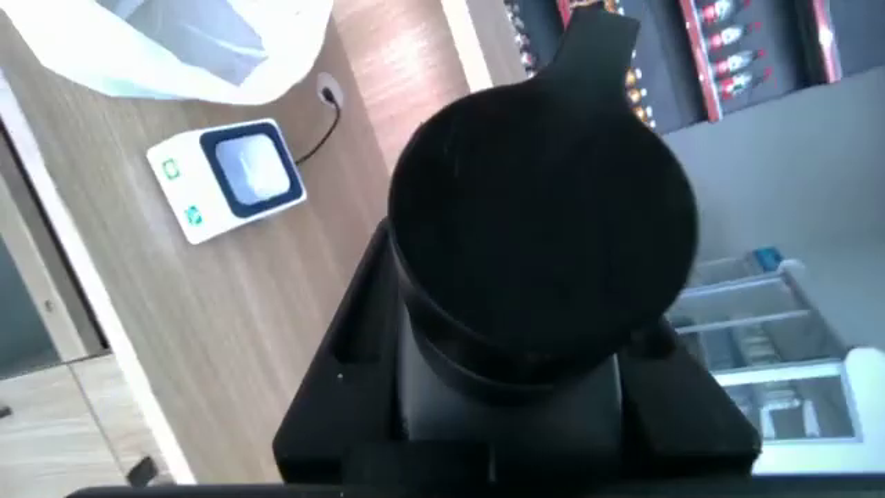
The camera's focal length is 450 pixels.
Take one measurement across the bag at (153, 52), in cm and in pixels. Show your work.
Physical span: about 25.0 cm
Opposite edges: (35, 52), (318, 52)
Apparent span = 318 - 35 = 283 px
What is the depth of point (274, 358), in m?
0.490
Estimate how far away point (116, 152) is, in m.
0.396
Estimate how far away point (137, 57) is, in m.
0.350
